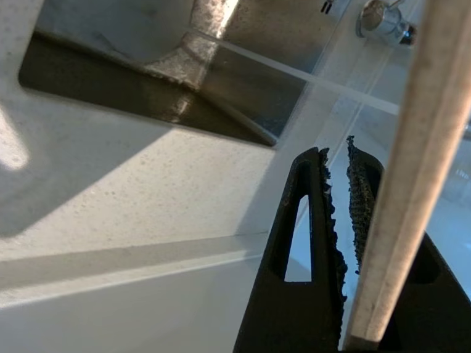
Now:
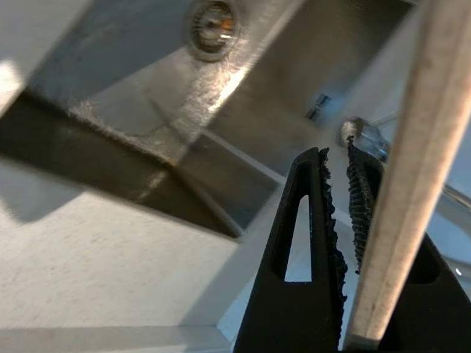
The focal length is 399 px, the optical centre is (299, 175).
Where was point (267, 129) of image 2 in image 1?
[282, 33]
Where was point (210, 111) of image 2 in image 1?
[222, 22]
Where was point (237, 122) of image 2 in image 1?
[250, 32]
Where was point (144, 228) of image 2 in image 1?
[186, 145]
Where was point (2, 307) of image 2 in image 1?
[80, 232]
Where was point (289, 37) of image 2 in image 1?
out of view
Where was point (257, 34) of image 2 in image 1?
out of view
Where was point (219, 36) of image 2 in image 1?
out of view
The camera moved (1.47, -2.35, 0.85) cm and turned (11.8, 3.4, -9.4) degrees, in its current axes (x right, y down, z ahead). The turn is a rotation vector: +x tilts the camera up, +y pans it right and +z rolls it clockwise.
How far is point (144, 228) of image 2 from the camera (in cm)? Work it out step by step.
In image 1: (186, 145)
Lens distortion: small
With the camera's turn undone = (186, 145) rotated by (-11.8, -3.4, 9.4) degrees = (160, 207)
Shift in y = 207 − 228 = -21 px
Pixels from centre = 207 − 175 = 32 px
Depth = (focal length × move down − pixels from centre × move ahead) ÷ shift = (399 × (-2.35) − 32 × 0.85) ÷ (-21) = (-937.65 − 27.2) ÷ (-21) = -964.85 ÷ (-21) = 45.9 cm
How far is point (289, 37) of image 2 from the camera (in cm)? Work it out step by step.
In image 1: out of view, so can't triangulate
Depth ≈ 75.8 cm
